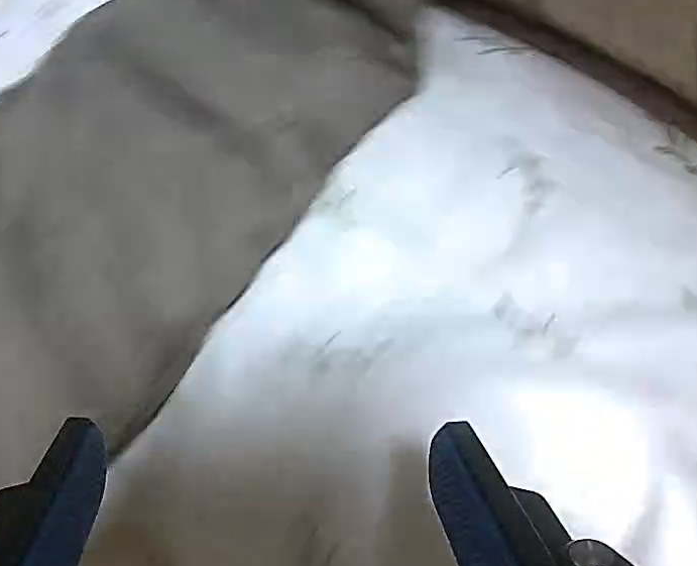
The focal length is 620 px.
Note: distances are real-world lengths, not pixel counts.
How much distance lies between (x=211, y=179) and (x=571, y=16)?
0.410ft

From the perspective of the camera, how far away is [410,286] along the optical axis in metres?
0.160

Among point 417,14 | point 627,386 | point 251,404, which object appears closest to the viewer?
point 627,386

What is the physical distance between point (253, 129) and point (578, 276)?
0.098 metres

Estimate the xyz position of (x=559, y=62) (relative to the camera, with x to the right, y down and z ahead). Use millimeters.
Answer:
(67, -68, 177)

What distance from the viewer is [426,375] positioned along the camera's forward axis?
0.149 metres

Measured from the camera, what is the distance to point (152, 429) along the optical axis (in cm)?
16.0

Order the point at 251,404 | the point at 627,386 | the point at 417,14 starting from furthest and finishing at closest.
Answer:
the point at 417,14 > the point at 251,404 > the point at 627,386

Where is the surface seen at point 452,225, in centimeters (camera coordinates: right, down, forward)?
(2.8, -1.5, 16.4)

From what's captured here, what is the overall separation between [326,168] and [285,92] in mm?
26

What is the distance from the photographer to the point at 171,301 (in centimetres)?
16.0

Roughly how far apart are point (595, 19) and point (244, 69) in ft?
0.366

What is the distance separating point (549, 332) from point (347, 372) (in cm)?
5.1

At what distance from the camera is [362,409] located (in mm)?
149

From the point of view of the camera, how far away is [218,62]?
180 millimetres

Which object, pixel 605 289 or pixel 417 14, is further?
pixel 417 14

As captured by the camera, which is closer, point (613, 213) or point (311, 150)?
point (613, 213)

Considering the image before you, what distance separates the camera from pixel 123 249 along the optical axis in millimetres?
161

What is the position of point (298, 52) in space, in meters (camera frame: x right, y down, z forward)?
(-0.014, -0.069, 0.176)

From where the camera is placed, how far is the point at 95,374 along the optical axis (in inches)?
5.90

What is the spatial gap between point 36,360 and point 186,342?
4.1 cm

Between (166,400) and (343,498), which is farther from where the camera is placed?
(166,400)

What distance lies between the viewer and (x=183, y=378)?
0.538 feet
